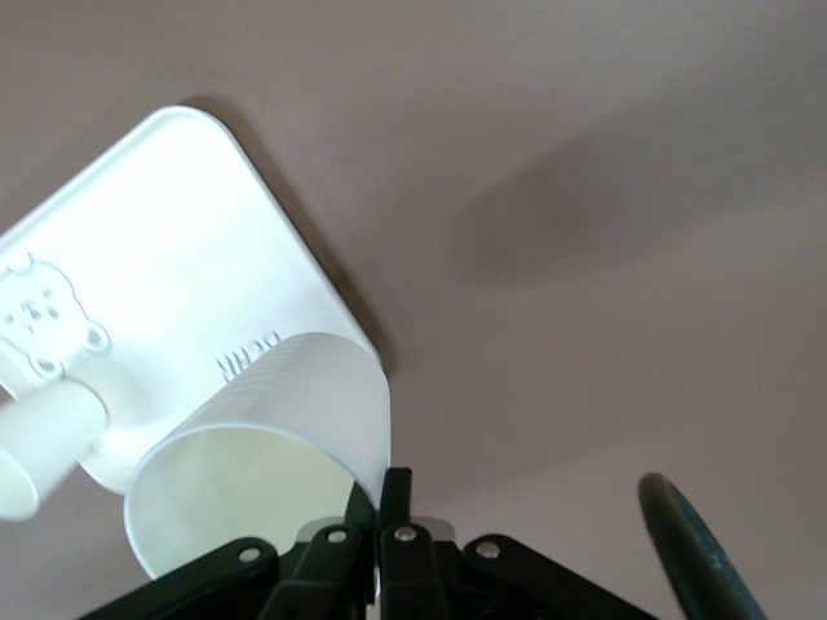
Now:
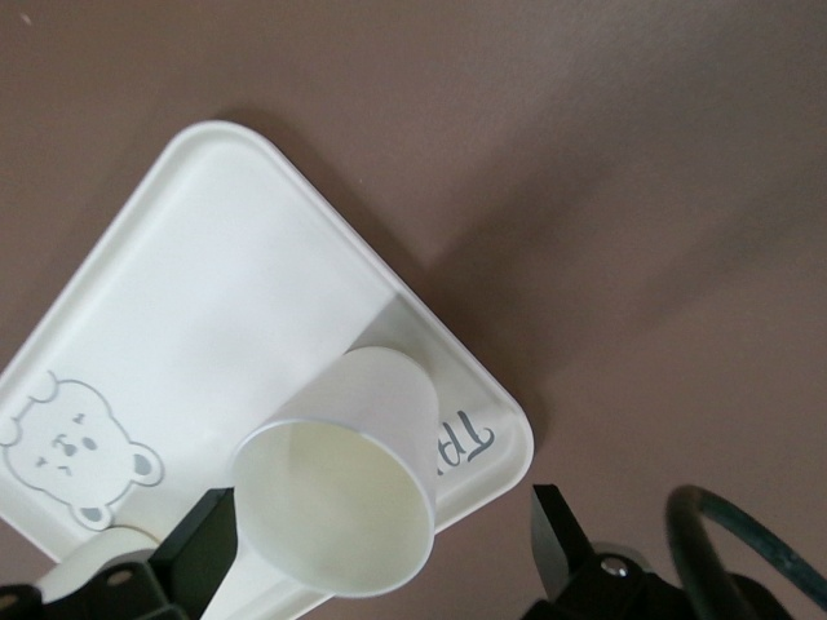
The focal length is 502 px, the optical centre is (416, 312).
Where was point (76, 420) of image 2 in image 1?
[44, 293]
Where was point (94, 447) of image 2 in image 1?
[56, 316]
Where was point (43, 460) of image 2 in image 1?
[11, 317]
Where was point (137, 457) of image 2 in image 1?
[91, 331]
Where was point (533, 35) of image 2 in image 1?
[427, 112]
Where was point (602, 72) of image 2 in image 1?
[468, 151]
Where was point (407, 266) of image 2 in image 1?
[316, 244]
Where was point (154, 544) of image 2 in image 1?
[96, 401]
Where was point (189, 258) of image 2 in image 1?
[156, 198]
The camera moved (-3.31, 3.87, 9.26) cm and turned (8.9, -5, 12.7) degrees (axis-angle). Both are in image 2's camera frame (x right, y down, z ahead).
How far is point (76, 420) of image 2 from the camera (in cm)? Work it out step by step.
In image 1: (44, 293)
Lens distortion: small
With the camera's turn undone = (44, 293) rotated by (-8.9, 5, -12.7) degrees = (115, 444)
Shift in x = 115 − 76 = 39 px
Pixels from centre = 115 − 416 = -301 px
Depth = (focal length × move right − pixels from centre × move ahead) ÷ shift = (502 × (-3.31) − (-301) × 9.26) ÷ 39 = (-1661.62 − (-2787.26)) ÷ 39 = 1125.64 ÷ 39 = 28.9 cm
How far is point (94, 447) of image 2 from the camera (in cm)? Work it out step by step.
In image 1: (56, 316)
Lens distortion: small
With the camera's turn undone = (56, 316) rotated by (-8.9, 5, -12.7) degrees = (128, 464)
Shift in x = 128 − 94 = 34 px
Pixels from centre = 128 − 416 = -288 px
Depth = (focal length × move right − pixels from centre × move ahead) ÷ shift = (502 × (-3.31) − (-288) × 9.26) ÷ 34 = (-1661.62 − (-2666.88)) ÷ 34 = 1005.26 ÷ 34 = 29.6 cm
